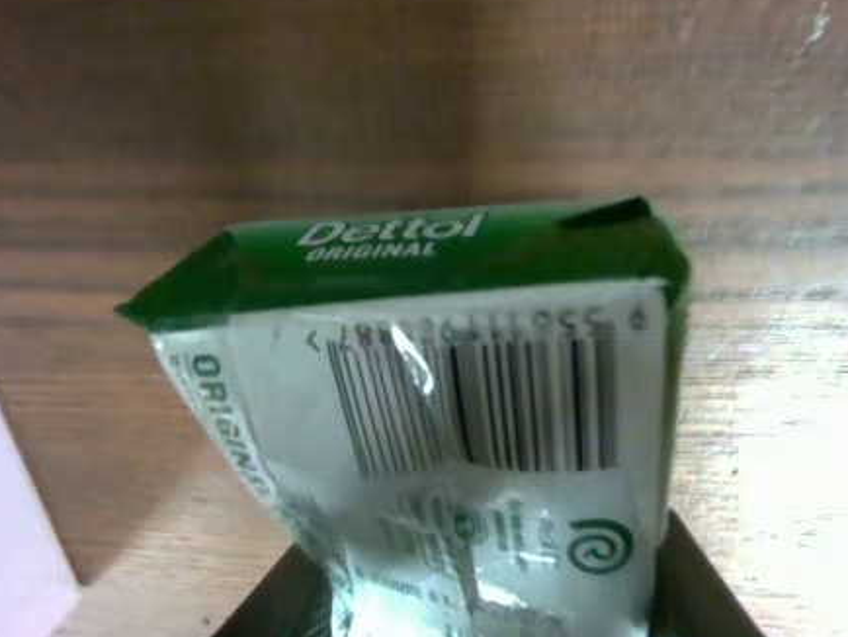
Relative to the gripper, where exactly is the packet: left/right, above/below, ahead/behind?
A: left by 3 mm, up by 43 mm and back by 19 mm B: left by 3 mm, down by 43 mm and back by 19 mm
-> A
